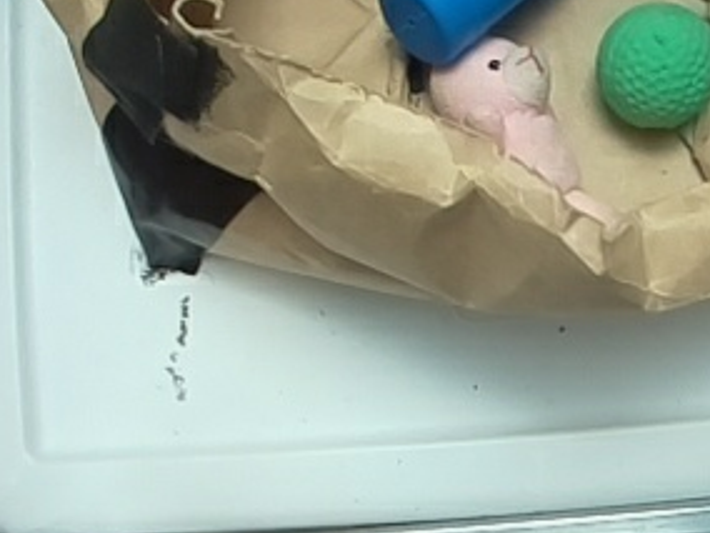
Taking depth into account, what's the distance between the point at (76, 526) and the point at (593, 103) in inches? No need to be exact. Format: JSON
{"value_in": 9}
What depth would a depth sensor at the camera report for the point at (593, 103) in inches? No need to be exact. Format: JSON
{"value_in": 11}
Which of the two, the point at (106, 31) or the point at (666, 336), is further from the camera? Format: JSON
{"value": "point at (666, 336)"}
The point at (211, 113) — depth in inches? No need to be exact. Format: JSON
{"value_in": 8}
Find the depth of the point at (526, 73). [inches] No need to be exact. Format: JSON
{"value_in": 10}
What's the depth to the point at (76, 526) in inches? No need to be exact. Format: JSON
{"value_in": 11}
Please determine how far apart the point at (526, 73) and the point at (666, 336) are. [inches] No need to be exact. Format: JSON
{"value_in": 4}
